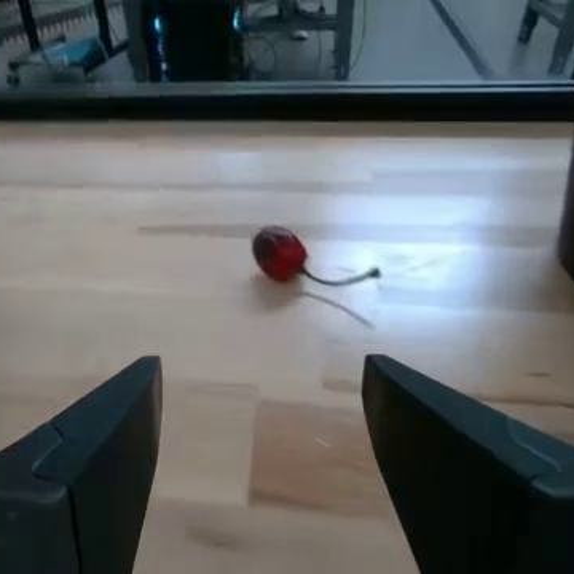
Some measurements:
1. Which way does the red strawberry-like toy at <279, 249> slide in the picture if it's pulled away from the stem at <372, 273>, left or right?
Left.
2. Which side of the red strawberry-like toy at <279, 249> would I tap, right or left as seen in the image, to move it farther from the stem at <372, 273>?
Right.
